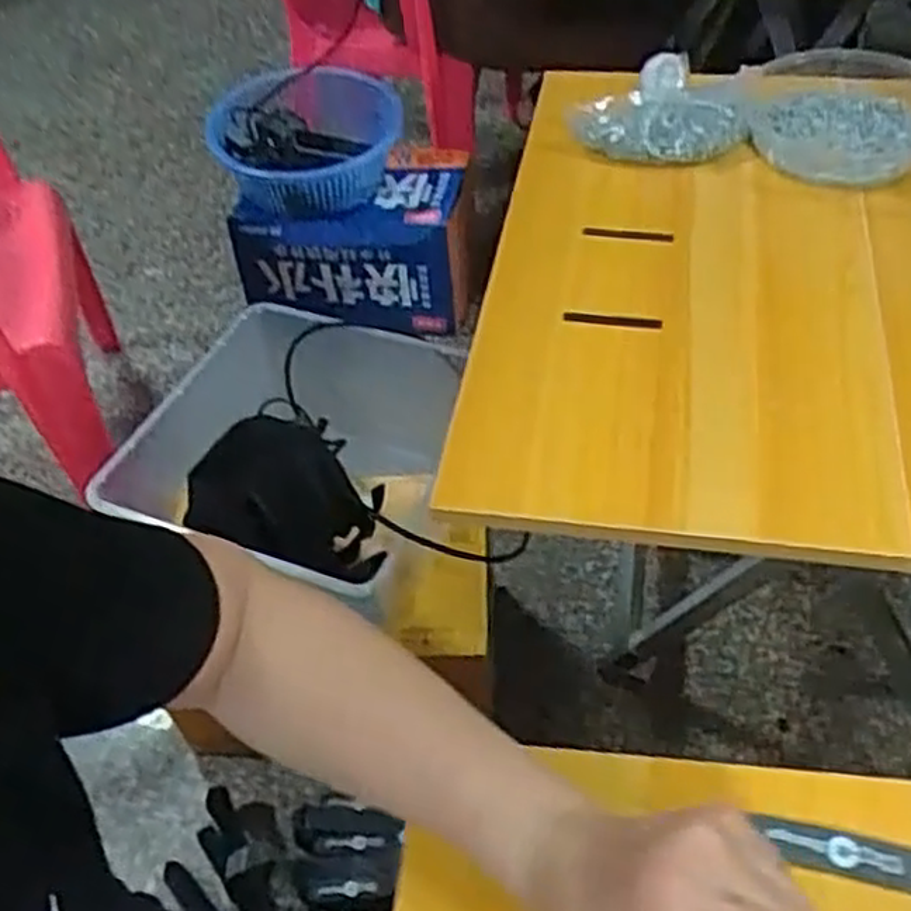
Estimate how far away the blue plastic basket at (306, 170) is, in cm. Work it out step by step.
Endpoints: (204, 134), (402, 134)
True size ≈ 29.2 cm
Size in the image = 402 − 204 = 198 px
Focal length ≈ 970 px
Depth = focal length × true size ÷ size in the image = 970 × 29.2 ÷ 198 = 143.1 cm
